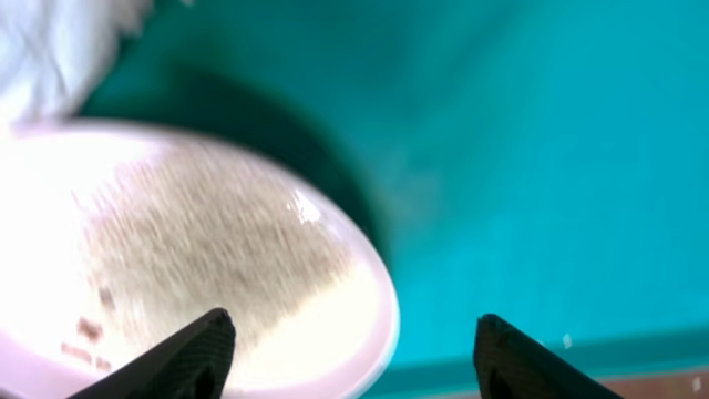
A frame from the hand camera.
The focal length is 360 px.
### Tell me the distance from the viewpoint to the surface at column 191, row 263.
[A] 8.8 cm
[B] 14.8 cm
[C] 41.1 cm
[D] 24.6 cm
[B] 14.8 cm

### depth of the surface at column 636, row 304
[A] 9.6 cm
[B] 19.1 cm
[B] 19.1 cm

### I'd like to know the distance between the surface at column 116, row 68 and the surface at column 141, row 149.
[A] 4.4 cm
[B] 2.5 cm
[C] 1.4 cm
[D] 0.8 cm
[B] 2.5 cm

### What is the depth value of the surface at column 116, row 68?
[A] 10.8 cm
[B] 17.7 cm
[A] 10.8 cm

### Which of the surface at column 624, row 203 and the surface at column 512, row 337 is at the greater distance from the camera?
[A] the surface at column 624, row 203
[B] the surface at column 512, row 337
[A] the surface at column 624, row 203

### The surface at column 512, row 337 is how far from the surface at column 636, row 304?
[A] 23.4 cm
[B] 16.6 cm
[B] 16.6 cm

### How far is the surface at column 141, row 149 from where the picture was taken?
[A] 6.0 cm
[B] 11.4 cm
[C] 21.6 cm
[B] 11.4 cm

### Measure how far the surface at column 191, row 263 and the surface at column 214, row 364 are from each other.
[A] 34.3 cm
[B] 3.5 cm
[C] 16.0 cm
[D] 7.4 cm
[D] 7.4 cm

